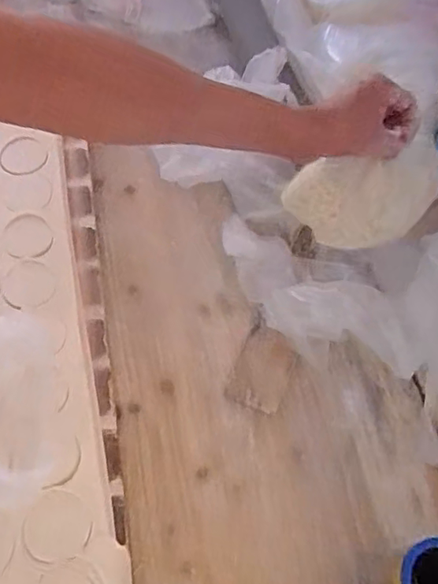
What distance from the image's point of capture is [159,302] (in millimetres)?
711

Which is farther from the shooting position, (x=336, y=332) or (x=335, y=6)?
(x=335, y=6)

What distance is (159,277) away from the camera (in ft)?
2.387

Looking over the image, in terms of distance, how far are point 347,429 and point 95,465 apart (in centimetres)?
28.8

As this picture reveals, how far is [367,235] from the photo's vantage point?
60.3 cm

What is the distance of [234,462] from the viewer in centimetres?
61.2

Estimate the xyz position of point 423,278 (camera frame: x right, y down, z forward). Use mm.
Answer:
(243, -17, 649)

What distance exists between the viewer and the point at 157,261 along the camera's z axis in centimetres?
74.2

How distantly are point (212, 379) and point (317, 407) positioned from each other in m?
0.127

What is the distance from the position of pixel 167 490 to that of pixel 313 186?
0.365 metres

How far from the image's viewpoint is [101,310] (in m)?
0.675

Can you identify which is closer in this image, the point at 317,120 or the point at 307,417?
the point at 317,120

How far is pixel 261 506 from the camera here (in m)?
0.595

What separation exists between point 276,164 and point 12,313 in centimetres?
38.2

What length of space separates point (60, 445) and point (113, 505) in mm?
84

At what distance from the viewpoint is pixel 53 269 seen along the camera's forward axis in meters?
0.664

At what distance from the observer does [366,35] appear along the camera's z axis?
70.5cm

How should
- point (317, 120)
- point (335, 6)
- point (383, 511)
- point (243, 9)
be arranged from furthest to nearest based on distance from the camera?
point (243, 9) > point (335, 6) > point (383, 511) > point (317, 120)

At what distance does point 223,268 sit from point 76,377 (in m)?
0.240

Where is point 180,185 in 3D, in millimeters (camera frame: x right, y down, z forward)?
(-56, -156, 769)

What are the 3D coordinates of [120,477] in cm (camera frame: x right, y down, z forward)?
(-10.8, 20.1, 59.4)

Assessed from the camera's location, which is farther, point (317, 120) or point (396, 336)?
point (396, 336)

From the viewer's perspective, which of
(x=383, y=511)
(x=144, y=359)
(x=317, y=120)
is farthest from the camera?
(x=144, y=359)
